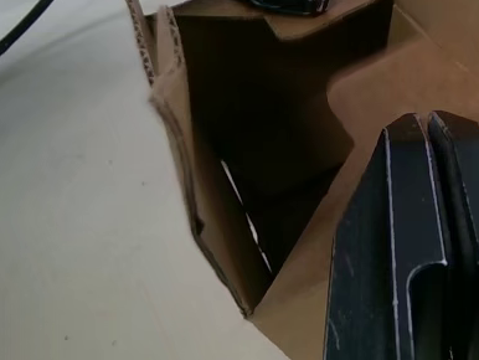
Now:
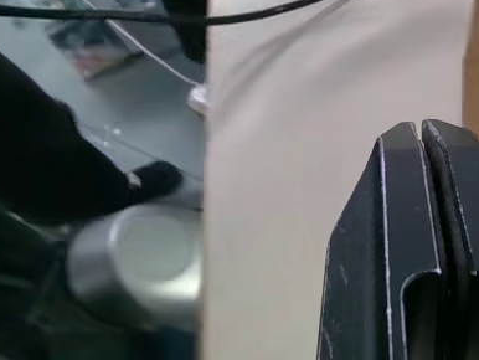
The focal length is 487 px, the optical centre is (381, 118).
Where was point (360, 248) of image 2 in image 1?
on the gripper
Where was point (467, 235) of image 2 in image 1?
on the gripper
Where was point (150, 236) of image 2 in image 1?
out of view
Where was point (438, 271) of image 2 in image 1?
on the gripper
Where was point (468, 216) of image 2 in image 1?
on the gripper
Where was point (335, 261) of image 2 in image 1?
on the gripper
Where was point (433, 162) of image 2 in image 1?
on the gripper
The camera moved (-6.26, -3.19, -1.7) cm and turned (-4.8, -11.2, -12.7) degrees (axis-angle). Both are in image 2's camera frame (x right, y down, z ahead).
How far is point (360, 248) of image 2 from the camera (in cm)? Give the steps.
Same point in image 1: it moves with the camera, so can't triangulate
Estimated depth: about 6.2 cm
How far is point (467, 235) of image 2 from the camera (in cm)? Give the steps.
Same point in image 1: it moves with the camera, so can't triangulate
Estimated depth: about 6.2 cm
